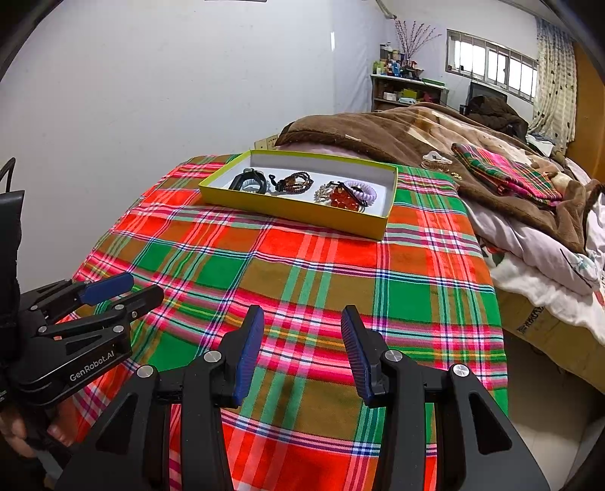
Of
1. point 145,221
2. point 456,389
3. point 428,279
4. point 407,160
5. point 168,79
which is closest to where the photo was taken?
point 456,389

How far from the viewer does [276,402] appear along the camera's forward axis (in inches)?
5.63

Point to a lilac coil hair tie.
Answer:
[365,191]

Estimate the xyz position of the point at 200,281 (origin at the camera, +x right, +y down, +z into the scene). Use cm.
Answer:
(-10.5, 2.9, 23.0)

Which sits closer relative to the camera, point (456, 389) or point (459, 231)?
point (456, 389)

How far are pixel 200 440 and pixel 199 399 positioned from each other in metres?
0.015

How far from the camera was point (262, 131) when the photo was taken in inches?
45.83

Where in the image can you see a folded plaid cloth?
(507, 174)

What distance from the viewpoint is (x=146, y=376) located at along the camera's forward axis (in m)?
0.059

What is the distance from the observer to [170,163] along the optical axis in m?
0.849

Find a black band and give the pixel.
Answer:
[248,180]

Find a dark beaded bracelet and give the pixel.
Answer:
(294, 182)

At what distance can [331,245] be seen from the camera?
0.257 meters

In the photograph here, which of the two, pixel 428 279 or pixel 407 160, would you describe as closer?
pixel 428 279

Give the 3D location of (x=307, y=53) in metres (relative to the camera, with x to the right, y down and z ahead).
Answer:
(0.045, -1.279, 1.078)

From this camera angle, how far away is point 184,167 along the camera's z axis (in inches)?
18.23

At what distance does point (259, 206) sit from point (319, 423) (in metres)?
0.255

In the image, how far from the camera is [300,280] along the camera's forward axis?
0.736 feet

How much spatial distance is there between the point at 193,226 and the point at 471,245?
37.6 centimetres

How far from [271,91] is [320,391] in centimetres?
137.0

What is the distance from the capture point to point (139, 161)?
0.724 metres

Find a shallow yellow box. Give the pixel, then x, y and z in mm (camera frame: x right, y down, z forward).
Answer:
(287, 212), at (-16, -52, 285)
